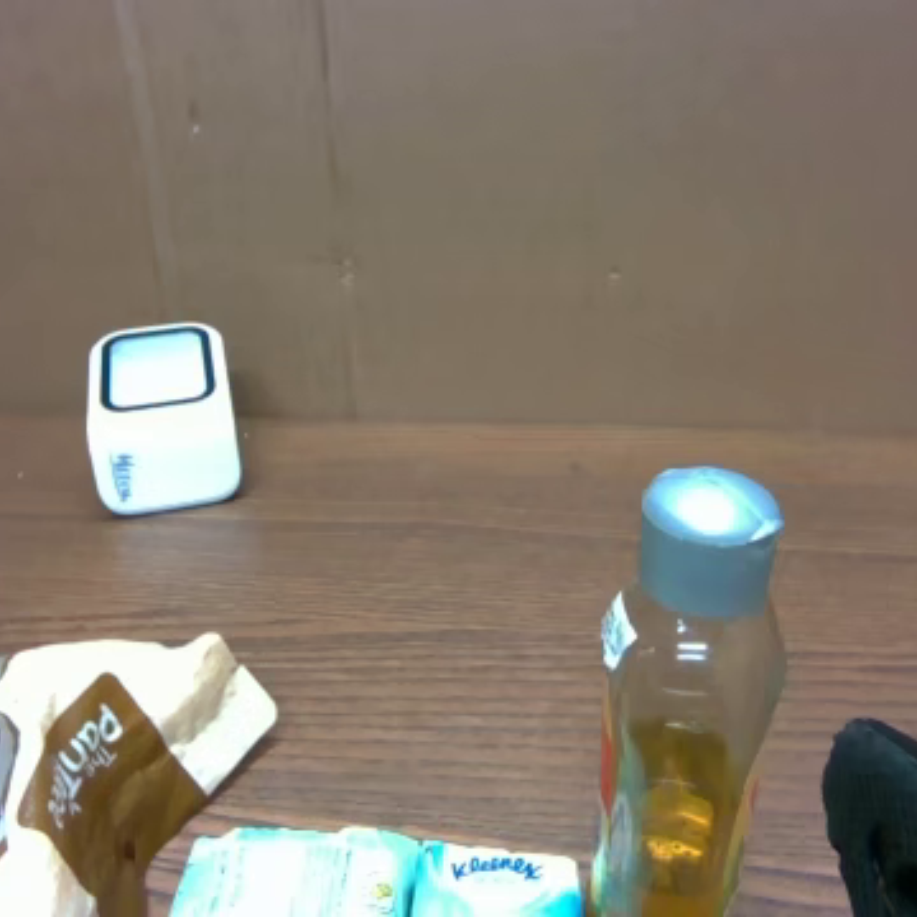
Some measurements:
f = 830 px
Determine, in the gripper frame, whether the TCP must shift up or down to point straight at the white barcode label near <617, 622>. down
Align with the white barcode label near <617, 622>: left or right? right
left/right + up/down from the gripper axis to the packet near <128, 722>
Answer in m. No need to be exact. left: 0.11 m, down: 0.14 m
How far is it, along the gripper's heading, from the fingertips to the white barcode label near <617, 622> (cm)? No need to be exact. about 10 cm
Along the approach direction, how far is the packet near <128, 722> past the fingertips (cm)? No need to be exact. about 16 cm
